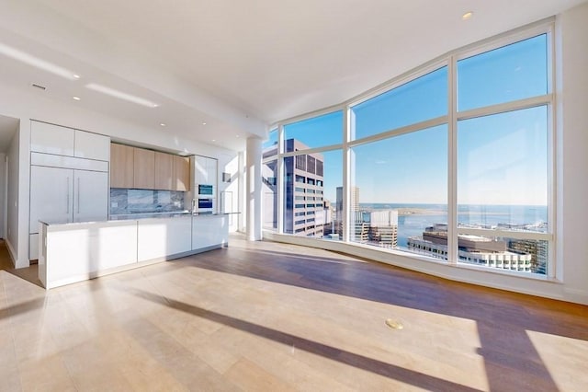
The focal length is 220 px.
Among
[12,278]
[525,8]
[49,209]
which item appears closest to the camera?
[525,8]

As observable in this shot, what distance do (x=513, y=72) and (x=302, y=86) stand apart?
324cm

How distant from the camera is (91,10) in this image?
2.60 metres

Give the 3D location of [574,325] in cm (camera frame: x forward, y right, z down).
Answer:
(220, 281, 129)

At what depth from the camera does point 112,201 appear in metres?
5.36

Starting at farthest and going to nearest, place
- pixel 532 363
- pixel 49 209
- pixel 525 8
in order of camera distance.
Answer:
pixel 49 209
pixel 525 8
pixel 532 363

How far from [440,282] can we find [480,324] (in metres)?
1.17

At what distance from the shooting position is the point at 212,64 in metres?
3.64

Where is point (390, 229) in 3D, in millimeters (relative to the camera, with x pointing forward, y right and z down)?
(4523, 1974, 689)

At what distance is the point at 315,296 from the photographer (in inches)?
110

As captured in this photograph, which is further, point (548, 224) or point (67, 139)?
point (67, 139)

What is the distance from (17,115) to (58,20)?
7.18 ft

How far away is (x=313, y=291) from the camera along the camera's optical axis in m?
2.96

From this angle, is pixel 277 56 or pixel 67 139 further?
pixel 67 139

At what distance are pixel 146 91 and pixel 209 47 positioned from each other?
4.40ft

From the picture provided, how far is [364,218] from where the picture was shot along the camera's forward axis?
16.3ft

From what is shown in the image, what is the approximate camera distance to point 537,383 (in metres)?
1.51

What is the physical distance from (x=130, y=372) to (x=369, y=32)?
4333 millimetres

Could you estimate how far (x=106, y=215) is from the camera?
188 inches

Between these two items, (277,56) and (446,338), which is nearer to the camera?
(446,338)

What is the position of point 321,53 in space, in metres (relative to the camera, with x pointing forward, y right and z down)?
(3.42, 0.42, -2.20)

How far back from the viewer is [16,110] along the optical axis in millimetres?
3654

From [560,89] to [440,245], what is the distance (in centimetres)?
253
